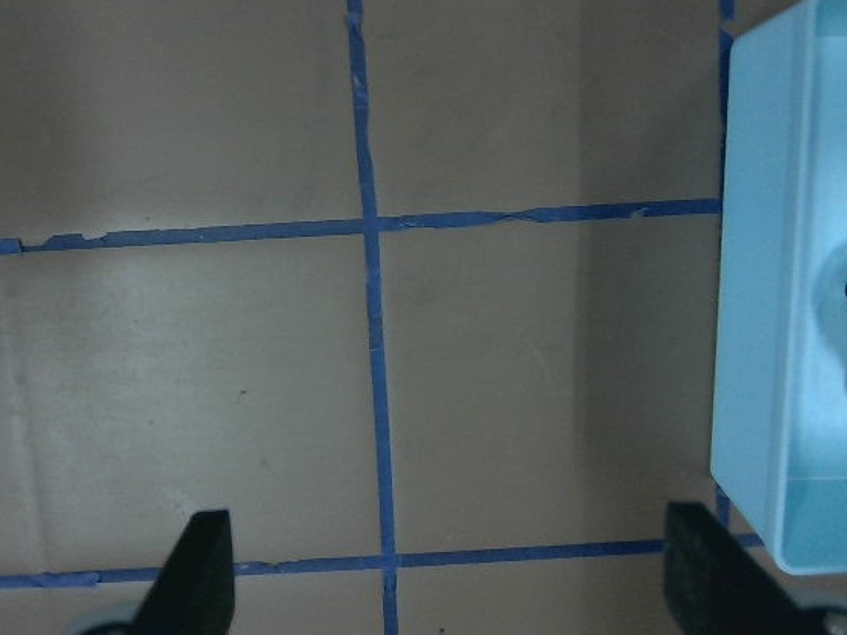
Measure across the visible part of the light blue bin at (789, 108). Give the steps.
True size ≈ 30.8 cm
Edge pixels: (795, 6), (795, 572)
Size in pixels = 572 − 6 = 566 px
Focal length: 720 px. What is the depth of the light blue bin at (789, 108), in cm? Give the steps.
Distance = focal length × true size / size in pixels = 720 × 30.8 / 566 = 39.2 cm
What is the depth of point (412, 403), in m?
0.489
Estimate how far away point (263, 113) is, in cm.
45.9
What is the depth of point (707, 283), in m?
0.478
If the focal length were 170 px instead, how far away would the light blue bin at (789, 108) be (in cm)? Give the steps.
Distance = focal length × true size / size in pixels = 170 × 30.8 / 566 = 9.3 cm
